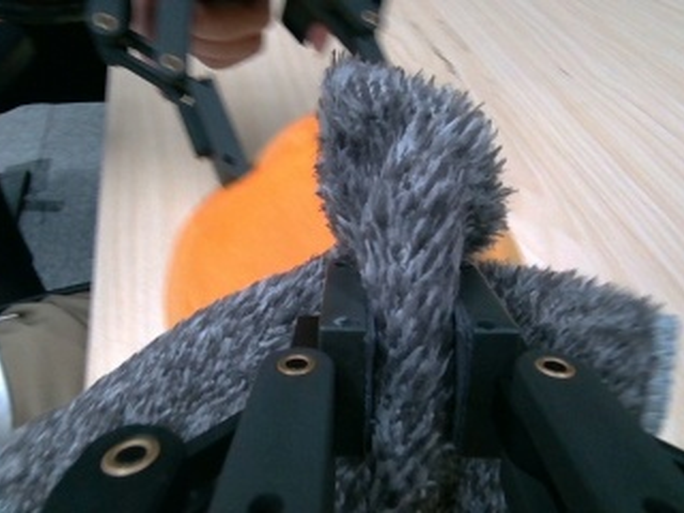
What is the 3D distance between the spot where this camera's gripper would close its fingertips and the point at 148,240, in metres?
0.195

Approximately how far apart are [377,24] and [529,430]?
0.161 meters

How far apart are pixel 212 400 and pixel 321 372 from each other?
0.033 m

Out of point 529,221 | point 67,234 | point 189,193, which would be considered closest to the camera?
point 529,221

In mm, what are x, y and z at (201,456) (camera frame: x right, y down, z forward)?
(-19, 27, 63)

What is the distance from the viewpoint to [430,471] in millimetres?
76

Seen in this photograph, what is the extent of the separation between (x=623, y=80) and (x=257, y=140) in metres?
0.276

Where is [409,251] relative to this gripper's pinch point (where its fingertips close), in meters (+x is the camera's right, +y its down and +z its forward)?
(0.000, -0.010, -0.033)

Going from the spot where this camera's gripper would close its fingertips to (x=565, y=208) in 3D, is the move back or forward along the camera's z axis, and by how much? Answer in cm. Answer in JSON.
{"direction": "forward", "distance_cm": 15.3}

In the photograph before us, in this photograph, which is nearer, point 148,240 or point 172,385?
point 172,385

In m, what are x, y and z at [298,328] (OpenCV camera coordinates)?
(-0.008, 0.013, 0.086)

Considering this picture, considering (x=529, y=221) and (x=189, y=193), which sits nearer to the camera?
(x=529, y=221)

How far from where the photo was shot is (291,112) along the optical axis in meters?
0.336

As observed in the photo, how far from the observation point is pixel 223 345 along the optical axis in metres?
0.095

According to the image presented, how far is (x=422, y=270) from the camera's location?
79 mm

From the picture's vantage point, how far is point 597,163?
0.288m

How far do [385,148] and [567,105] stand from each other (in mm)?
302

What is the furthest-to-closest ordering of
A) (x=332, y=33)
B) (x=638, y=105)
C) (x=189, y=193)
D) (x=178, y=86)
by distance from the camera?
(x=638, y=105), (x=189, y=193), (x=332, y=33), (x=178, y=86)

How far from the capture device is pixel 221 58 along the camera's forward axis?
191 millimetres

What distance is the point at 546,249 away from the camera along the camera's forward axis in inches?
9.73

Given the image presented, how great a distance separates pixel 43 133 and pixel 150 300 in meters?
1.537

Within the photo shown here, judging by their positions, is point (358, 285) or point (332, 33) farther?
point (332, 33)

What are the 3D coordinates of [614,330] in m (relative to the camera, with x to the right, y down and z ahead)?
(0.054, 0.015, 0.090)

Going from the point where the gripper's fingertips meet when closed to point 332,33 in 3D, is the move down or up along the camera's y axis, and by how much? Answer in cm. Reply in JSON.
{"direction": "up", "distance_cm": 9.7}

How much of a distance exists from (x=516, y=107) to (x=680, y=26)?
203mm

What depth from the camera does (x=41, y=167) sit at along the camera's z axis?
1.363m

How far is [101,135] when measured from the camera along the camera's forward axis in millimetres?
1447
